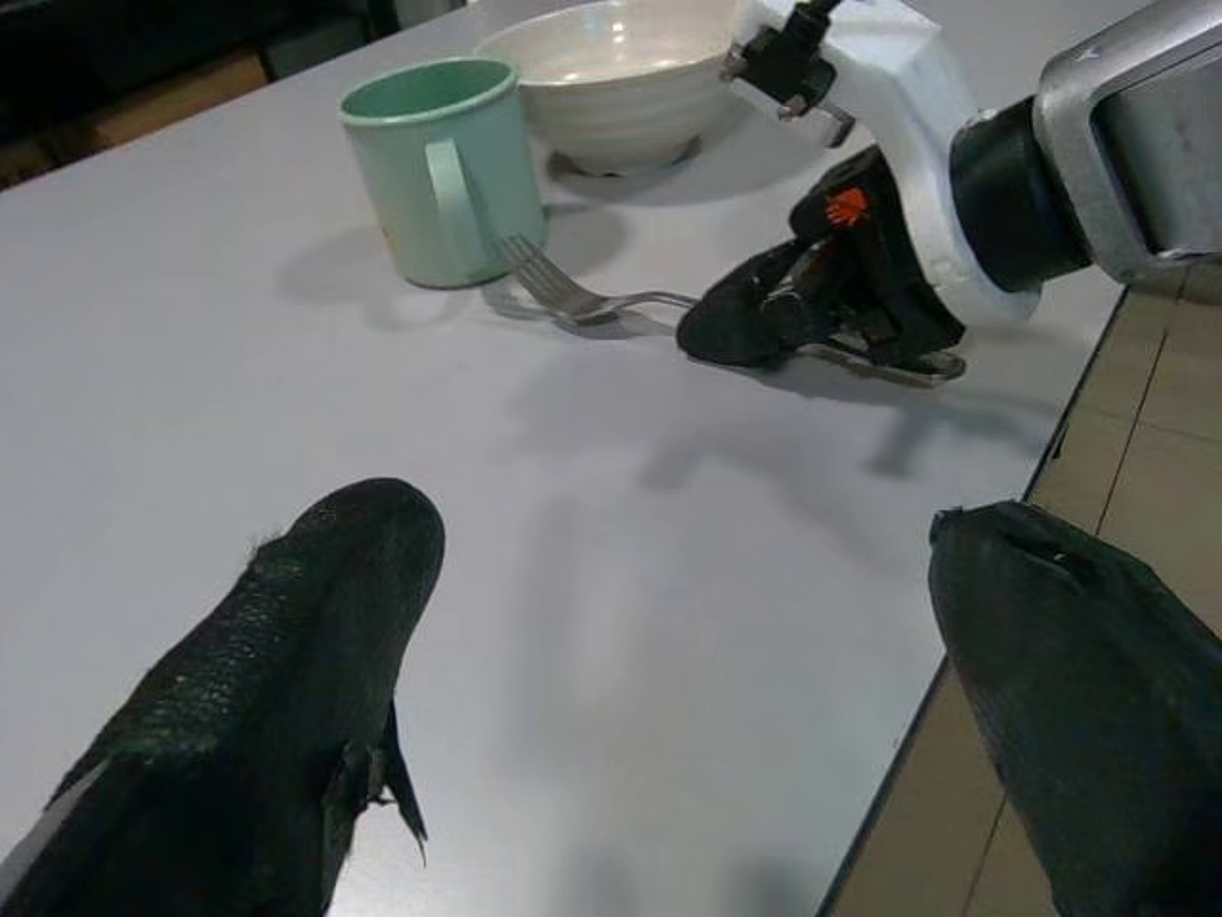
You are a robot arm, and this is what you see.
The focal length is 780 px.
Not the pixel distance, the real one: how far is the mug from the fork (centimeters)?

7.4 cm

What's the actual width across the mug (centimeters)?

7.3 cm

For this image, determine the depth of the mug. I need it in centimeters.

31.1 cm

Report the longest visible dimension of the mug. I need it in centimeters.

11.0 cm

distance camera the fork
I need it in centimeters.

33.6 cm

